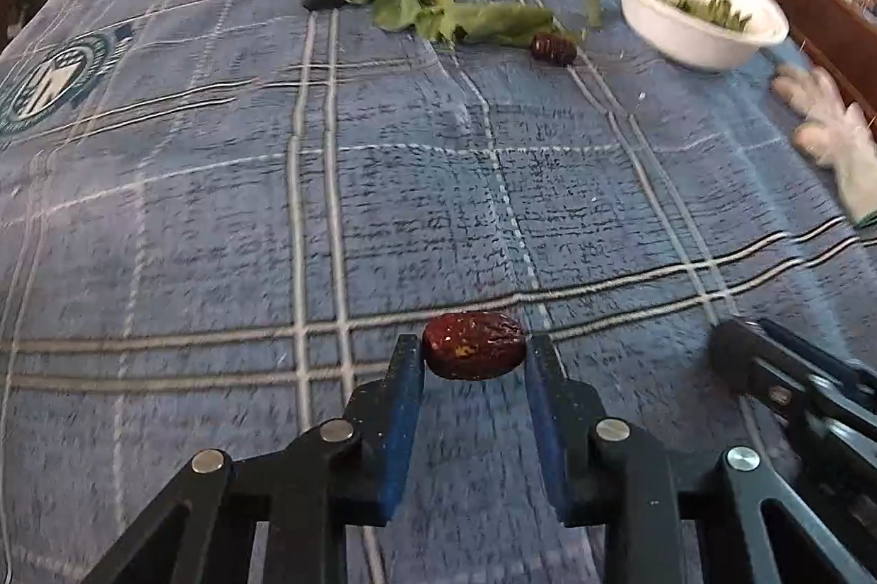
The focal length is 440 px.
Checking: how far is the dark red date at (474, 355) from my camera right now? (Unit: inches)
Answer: 4.5
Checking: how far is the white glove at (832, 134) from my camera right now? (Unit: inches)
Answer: 8.7
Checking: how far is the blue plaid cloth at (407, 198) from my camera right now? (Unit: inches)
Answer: 6.6
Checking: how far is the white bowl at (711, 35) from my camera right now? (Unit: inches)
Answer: 9.1
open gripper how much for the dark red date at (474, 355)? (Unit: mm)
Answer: 20
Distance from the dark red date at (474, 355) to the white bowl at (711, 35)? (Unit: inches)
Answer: 10.0
